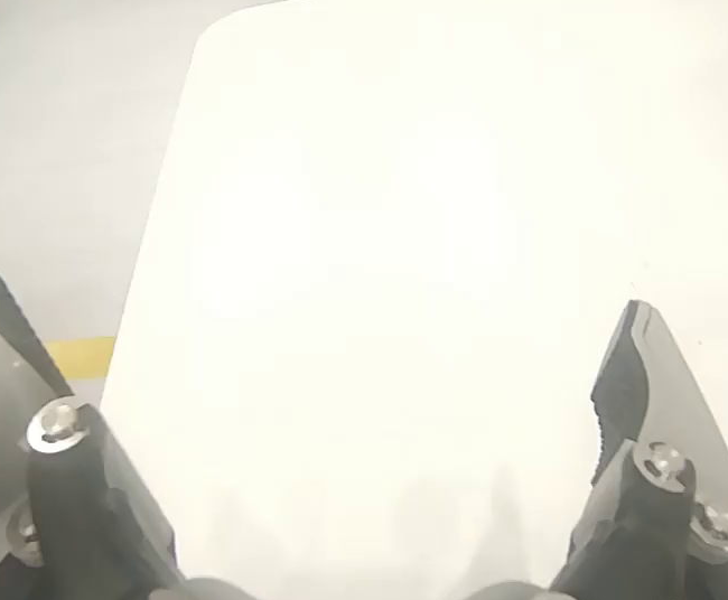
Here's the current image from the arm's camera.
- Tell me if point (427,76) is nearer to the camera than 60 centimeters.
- Yes
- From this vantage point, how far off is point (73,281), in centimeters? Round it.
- About 135 centimeters.
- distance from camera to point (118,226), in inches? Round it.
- Maybe 56 inches.
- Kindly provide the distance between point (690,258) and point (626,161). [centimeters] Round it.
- It's about 8 centimeters.
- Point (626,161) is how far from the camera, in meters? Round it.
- I'd say 0.33 meters.
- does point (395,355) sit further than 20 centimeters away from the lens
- Yes
